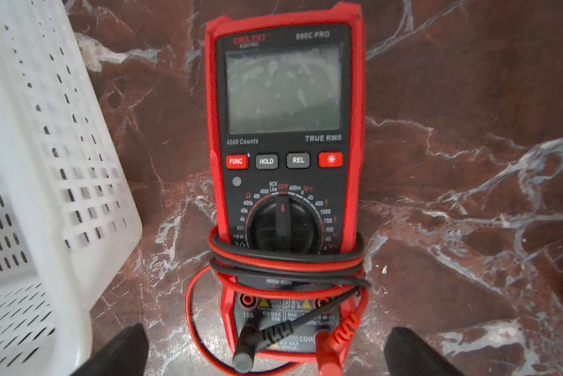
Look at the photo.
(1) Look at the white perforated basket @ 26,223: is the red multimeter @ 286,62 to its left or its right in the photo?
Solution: Right
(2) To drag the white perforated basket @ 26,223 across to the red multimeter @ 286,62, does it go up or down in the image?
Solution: Up
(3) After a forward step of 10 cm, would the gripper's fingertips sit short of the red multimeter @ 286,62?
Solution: No
